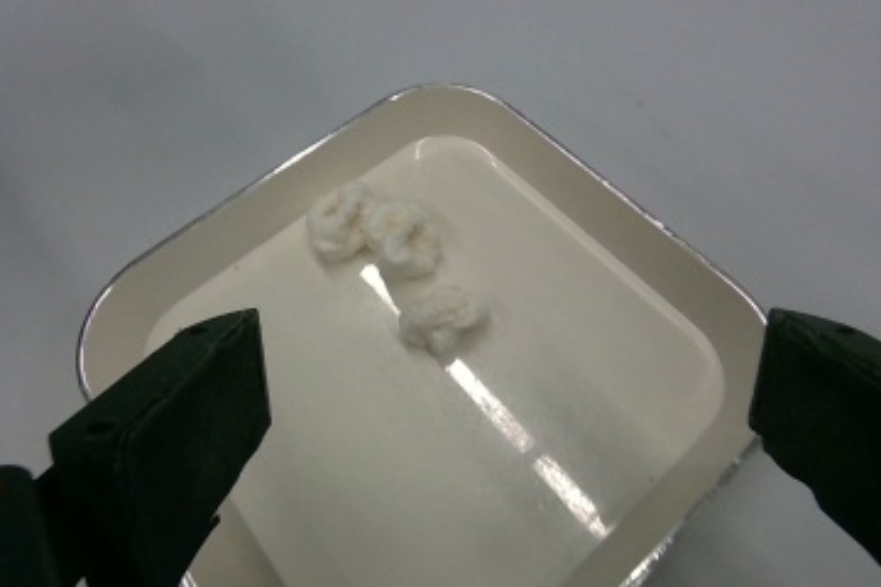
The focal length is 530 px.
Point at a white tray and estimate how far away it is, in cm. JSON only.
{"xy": [512, 465], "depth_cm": 14.0}
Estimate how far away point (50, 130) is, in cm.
20.5
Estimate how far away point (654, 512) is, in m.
0.126
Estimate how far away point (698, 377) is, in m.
0.147
